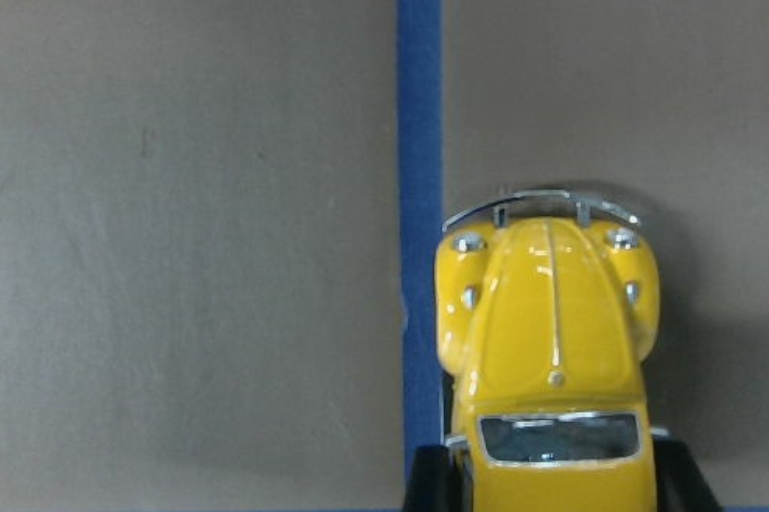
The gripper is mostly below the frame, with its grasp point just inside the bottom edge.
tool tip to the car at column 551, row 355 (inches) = 1.5
